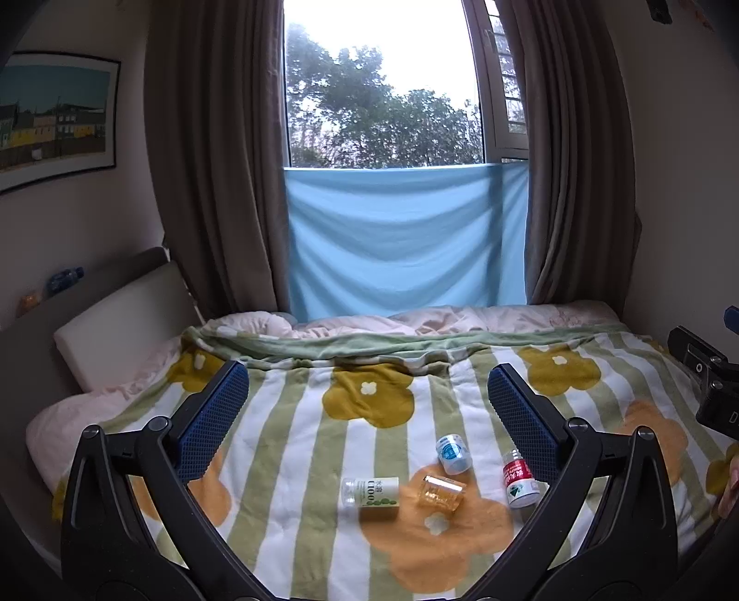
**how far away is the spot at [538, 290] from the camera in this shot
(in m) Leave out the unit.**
1.124

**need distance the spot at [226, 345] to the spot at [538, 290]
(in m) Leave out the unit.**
1.274

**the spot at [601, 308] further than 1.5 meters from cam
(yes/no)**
no

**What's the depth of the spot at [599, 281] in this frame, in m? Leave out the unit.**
1.072

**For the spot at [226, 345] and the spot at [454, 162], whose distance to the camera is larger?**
spot at [454, 162]

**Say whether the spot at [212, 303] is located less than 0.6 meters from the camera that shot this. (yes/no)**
no

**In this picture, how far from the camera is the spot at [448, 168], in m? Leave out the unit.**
1.070

